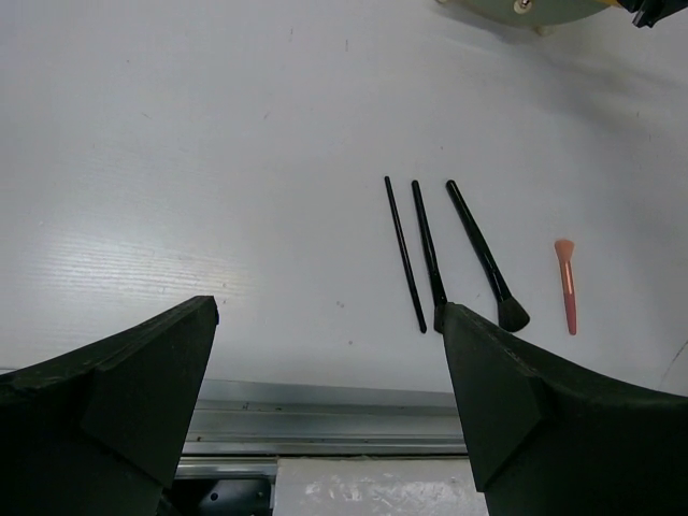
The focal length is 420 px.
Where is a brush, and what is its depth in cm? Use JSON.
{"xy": [562, 246], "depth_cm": 52.3}
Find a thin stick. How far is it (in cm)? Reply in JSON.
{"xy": [388, 183], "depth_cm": 46.8}
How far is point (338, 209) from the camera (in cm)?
45.0
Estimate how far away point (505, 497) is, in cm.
9.2
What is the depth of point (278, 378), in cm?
41.0
